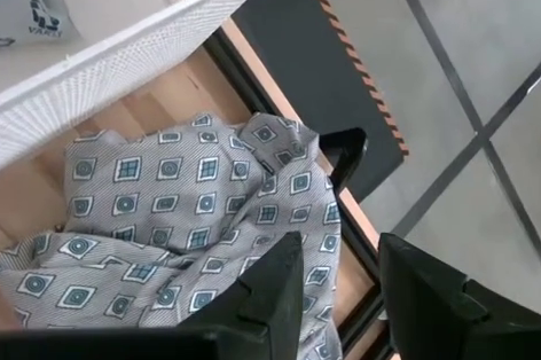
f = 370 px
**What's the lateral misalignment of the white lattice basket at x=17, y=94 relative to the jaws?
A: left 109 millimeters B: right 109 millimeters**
A

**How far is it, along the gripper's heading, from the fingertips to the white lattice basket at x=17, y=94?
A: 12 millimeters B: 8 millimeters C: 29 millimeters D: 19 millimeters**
C

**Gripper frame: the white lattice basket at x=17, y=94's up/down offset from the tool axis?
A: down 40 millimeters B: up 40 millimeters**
B

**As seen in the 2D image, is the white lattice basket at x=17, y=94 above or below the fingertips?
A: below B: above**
B

